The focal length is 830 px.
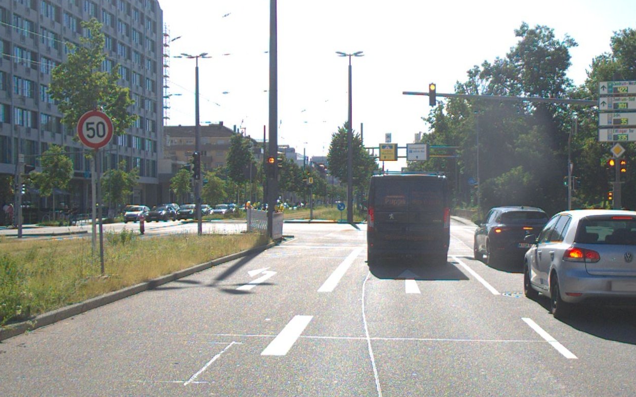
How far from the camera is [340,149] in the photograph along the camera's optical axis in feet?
226

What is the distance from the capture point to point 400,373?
742 centimetres

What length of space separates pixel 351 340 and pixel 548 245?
4.58m

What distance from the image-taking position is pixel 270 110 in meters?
33.6

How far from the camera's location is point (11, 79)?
79149mm

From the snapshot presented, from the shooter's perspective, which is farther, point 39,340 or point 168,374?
point 39,340

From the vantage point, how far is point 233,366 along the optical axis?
25.4 ft

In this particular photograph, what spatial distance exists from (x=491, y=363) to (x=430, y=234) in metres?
12.0

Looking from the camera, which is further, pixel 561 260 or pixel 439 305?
pixel 439 305

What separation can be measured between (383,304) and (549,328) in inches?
122

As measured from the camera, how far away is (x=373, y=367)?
7.65m

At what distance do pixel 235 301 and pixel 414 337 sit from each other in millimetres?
3978

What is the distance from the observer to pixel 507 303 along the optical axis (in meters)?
12.7

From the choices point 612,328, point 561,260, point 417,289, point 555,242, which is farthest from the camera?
point 417,289

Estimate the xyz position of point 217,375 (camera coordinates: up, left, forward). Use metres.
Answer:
(-1.49, 0.88, 7.33)

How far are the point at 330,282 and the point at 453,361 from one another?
26.4 ft

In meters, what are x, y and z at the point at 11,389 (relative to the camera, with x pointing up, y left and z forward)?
(-1.46, 2.45, 6.78)

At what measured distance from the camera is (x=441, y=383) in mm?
7049

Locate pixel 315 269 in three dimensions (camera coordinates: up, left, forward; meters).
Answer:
(-1.55, 0.06, 18.96)

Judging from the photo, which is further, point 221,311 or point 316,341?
point 221,311

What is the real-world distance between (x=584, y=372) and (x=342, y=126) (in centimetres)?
6272

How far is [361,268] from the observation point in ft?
63.4

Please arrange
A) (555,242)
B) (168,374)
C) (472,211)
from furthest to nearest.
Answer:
(472,211) > (555,242) > (168,374)
